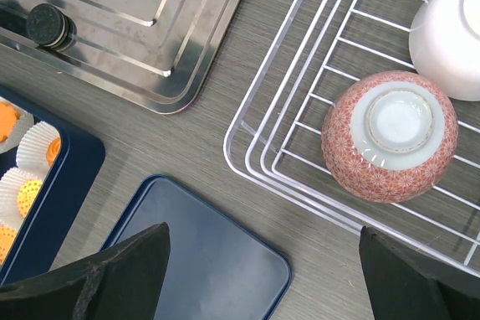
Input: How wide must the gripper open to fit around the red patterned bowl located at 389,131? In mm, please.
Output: Maybe 105 millimetres.
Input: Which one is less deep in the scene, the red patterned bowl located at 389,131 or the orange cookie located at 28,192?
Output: Closer: the red patterned bowl
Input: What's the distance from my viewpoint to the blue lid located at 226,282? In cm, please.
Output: Its depth is about 33.2 centimetres.
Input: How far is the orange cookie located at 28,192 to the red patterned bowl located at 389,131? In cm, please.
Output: It's about 37.3 centimetres.
